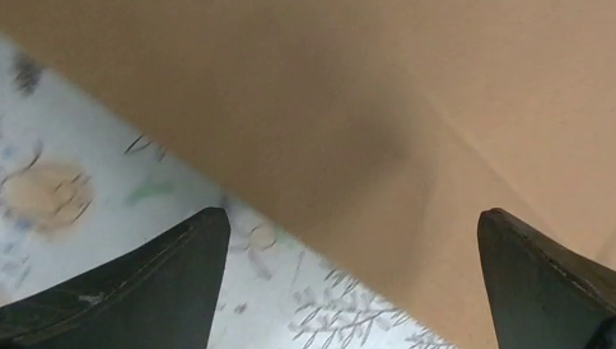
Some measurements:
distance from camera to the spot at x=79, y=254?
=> roughly 14.5 cm
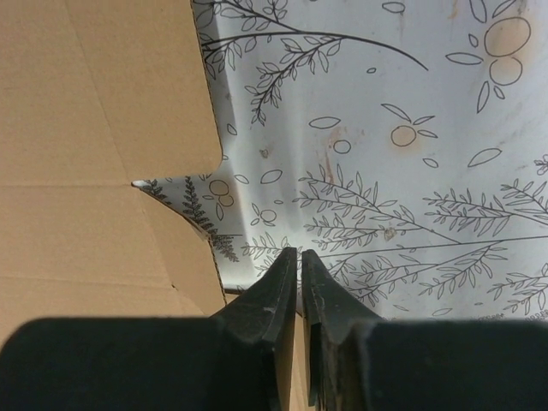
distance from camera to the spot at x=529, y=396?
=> roughly 2.8 cm
